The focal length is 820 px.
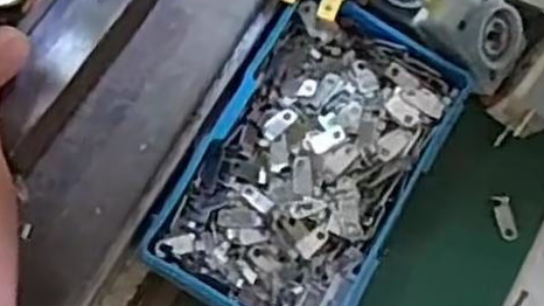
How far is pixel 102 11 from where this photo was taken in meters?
0.246

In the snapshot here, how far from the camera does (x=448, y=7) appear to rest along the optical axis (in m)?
0.287

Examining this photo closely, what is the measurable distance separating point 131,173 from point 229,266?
4.7 cm

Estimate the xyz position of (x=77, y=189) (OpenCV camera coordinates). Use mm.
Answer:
(-62, 12, 259)

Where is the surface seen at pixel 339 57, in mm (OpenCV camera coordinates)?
(24, -35, 300)

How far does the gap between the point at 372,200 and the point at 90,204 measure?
0.097 m

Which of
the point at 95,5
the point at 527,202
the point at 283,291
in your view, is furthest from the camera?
the point at 527,202

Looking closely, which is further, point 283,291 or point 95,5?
point 283,291

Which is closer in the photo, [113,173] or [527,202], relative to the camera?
[113,173]

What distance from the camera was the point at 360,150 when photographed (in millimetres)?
295

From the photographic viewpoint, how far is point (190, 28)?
10.91 inches

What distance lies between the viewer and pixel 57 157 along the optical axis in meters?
0.260

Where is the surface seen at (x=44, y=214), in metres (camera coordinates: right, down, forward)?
(-0.072, 0.019, 0.256)

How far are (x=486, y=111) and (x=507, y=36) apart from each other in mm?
32

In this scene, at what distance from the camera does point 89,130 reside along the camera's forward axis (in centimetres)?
26.4

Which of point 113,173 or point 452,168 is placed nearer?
point 113,173

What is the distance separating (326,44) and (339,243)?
7.2cm

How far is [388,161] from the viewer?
29.2 centimetres

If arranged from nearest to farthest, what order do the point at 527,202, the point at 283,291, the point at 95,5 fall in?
the point at 95,5 < the point at 283,291 < the point at 527,202

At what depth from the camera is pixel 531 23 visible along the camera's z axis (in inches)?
12.67

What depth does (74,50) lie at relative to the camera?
0.798 feet

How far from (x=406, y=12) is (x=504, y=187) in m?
0.075
